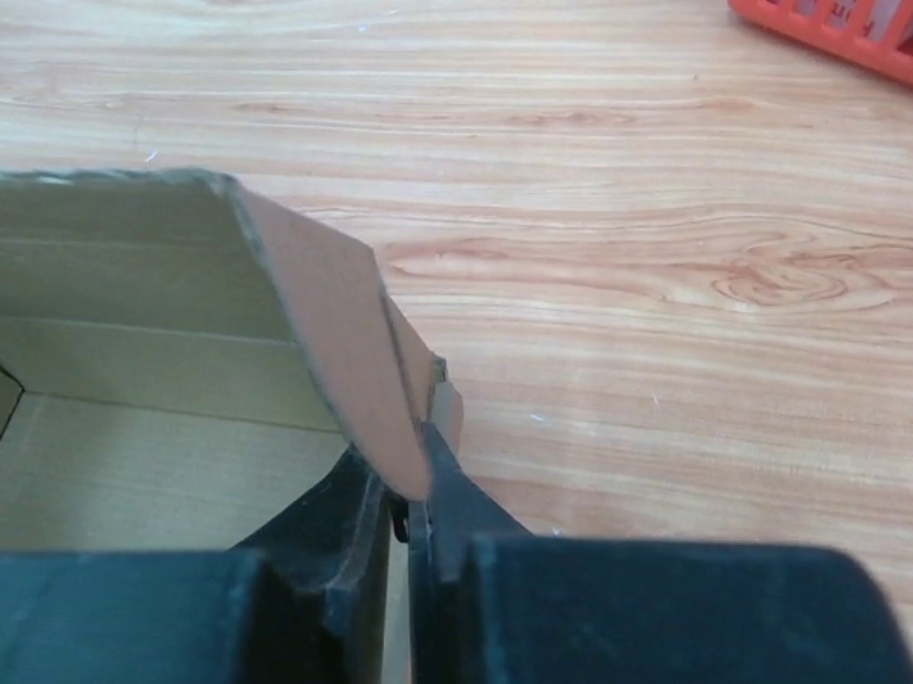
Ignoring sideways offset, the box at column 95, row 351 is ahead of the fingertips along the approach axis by 5.9 cm.
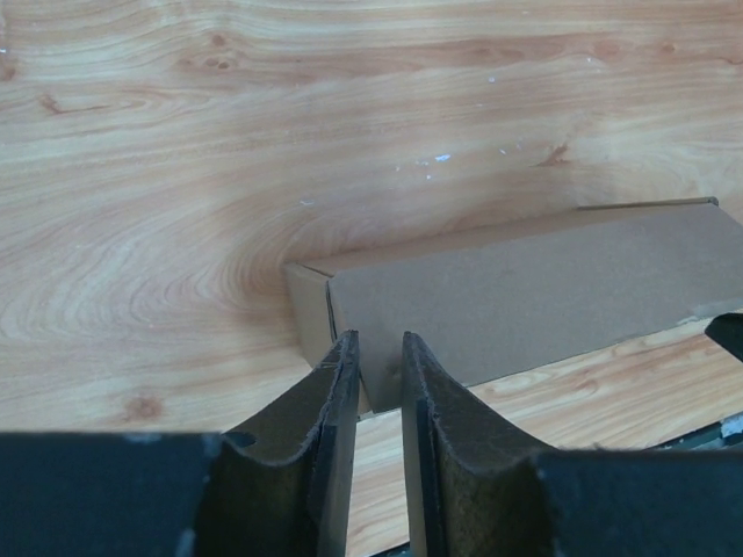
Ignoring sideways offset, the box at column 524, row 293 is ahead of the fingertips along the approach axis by 2.8 cm.
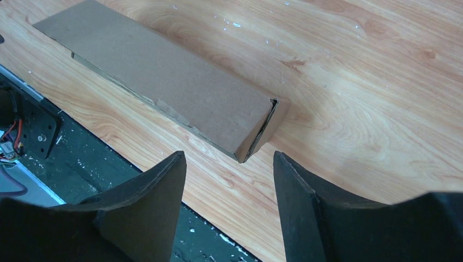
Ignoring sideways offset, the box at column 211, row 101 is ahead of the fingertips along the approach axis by 2.4 cm.
